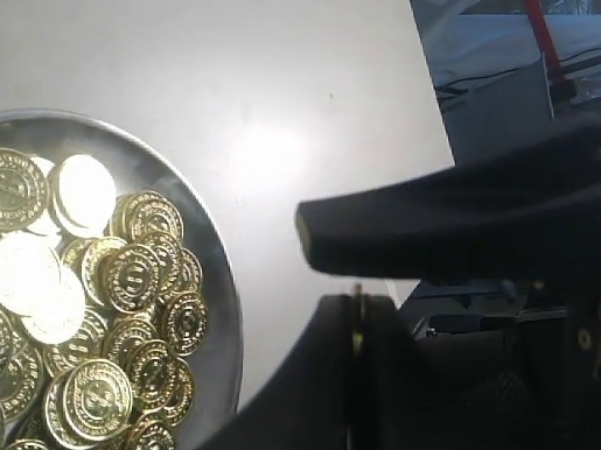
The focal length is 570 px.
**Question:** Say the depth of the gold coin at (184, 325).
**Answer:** 31.4 cm.

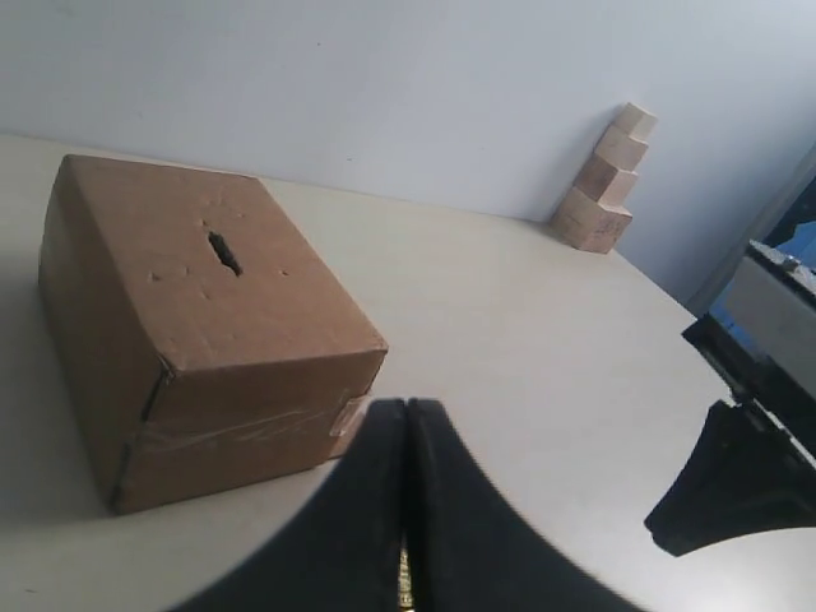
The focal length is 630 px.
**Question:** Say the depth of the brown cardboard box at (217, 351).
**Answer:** 29.7 cm.

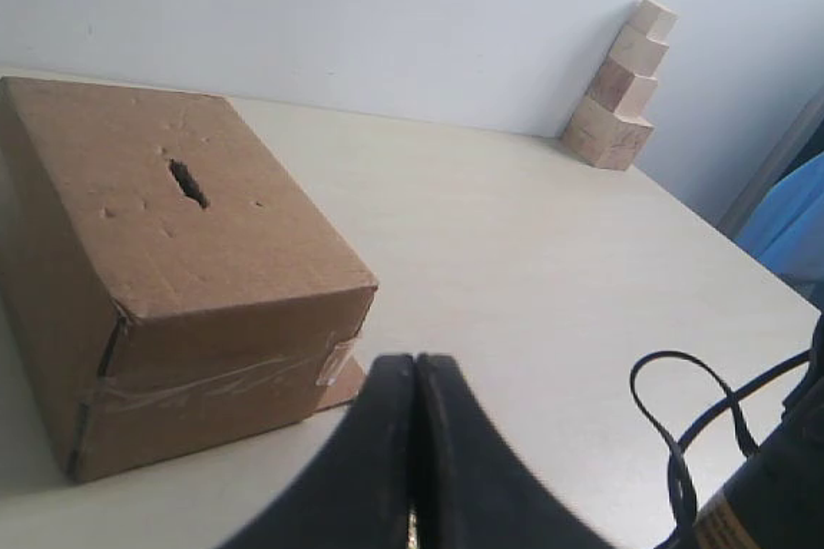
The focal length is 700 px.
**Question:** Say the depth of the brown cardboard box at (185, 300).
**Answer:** 29.2 cm.

